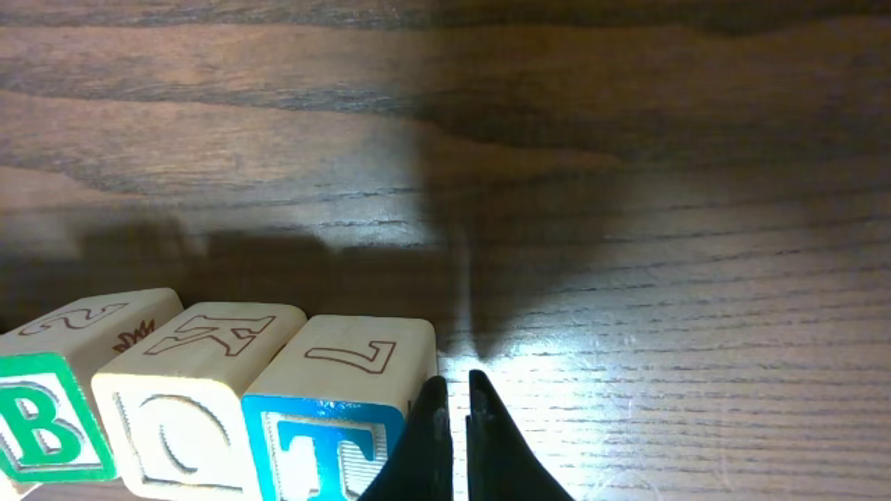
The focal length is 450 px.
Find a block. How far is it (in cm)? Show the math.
Pixel: (326, 402)
Edge pixels: (244, 408), (409, 408)
Span in the image = 409 - 244 = 165 px
Real span ≈ 3.0 cm
Distance = focal length × real span / span in the image = 450 × 3.0 / 165 = 8.2 cm
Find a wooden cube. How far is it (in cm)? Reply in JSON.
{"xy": [57, 348], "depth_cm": 8.8}
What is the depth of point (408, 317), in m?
0.103
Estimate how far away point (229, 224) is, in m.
0.101
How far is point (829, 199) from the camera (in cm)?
7.9
